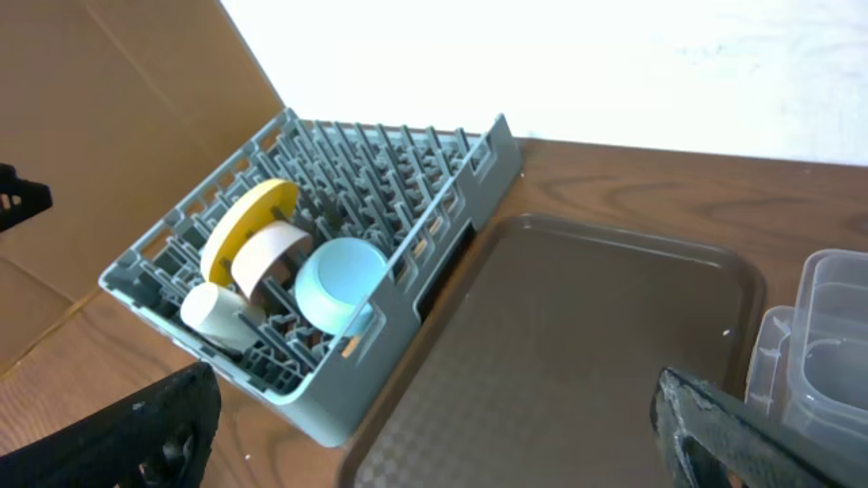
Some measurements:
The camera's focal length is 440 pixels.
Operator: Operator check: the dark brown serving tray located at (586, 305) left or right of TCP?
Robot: Right.
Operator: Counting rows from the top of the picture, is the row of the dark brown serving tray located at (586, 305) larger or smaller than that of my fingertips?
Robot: Smaller.
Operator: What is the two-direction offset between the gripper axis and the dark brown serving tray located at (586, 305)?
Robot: Right: 16.8 centimetres / down: 19.0 centimetres.
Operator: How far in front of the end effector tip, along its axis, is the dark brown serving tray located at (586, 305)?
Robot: 33.5 centimetres.
